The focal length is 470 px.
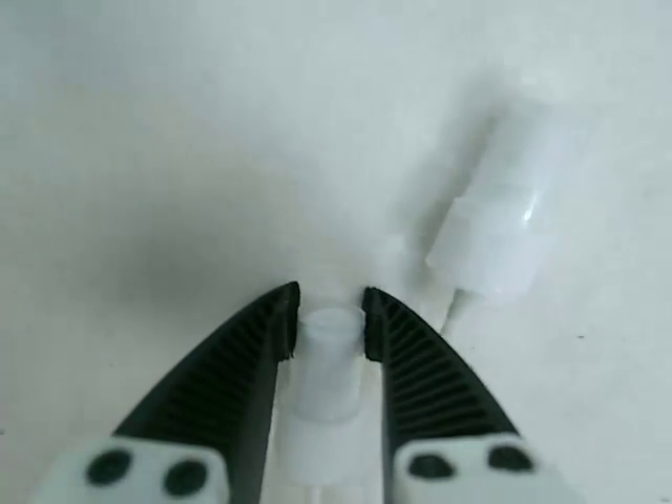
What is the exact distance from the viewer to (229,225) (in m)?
0.14

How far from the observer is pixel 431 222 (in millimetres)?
137

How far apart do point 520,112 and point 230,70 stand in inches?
2.98

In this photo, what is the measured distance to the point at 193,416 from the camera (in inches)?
3.54

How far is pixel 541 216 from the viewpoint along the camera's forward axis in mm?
127

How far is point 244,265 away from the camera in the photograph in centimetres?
14.1

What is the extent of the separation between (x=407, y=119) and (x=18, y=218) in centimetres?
11.4

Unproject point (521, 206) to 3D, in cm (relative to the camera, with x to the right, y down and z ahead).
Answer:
(4.6, -1.2, 12.4)

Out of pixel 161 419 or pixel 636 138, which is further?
pixel 636 138

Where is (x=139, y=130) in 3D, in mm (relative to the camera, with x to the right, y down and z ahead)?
(-55, -33, 128)

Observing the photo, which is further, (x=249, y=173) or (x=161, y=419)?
(x=249, y=173)

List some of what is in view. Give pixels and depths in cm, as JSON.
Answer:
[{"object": "thin tube", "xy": [454, 307], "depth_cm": 14.6}]

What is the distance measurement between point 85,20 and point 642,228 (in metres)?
0.16

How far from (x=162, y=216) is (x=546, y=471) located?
0.11m

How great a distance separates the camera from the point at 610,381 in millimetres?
156

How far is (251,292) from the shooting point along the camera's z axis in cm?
14.4

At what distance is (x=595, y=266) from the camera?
0.465 ft
